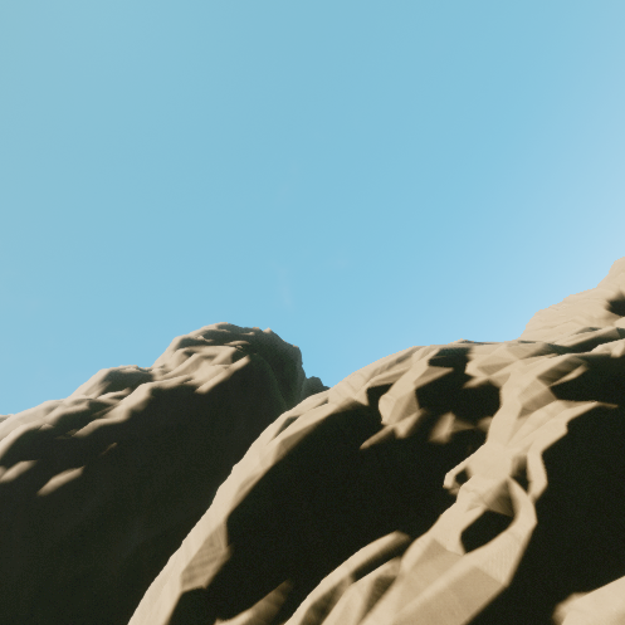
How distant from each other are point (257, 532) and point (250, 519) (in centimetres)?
43

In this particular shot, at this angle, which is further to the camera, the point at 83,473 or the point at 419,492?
the point at 83,473

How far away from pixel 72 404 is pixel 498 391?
3041 centimetres

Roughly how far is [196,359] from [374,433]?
2633cm

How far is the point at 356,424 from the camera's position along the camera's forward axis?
1403cm

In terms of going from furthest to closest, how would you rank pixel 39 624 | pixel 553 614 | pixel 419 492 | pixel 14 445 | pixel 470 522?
1. pixel 14 445
2. pixel 39 624
3. pixel 419 492
4. pixel 470 522
5. pixel 553 614

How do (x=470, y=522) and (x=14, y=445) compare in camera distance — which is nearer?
(x=470, y=522)

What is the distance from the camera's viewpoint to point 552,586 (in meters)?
8.40

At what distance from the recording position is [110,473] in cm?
2579

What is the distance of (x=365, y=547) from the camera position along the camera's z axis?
10.2 m

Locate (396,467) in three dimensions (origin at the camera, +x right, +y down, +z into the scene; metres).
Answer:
(2.62, 4.70, 12.43)

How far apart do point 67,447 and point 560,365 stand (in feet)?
94.1

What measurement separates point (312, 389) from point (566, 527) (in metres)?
50.6

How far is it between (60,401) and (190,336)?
11752 mm

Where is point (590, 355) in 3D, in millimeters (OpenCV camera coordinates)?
(8604, 1324, 11925)

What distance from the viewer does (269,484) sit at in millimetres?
12195

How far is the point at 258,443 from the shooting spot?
1487 cm

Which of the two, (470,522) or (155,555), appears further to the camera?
(155,555)

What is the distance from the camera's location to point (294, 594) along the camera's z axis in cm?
1017

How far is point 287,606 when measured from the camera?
10.0 m

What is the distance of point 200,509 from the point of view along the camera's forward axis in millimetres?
26905

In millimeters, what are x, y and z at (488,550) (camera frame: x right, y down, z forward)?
(3924, 5240, 8967)

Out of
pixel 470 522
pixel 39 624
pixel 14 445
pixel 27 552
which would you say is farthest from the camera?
pixel 14 445
